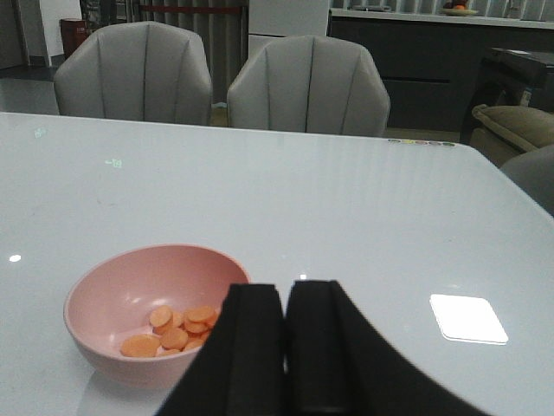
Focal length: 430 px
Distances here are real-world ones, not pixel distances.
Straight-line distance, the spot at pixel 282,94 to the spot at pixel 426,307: 1001 millimeters.
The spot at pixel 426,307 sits 412 millimeters from the camera.
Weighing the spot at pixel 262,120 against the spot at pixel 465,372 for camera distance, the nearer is the spot at pixel 465,372.
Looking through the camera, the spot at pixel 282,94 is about 1312 millimeters away.
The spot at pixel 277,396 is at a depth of 75 millimeters.
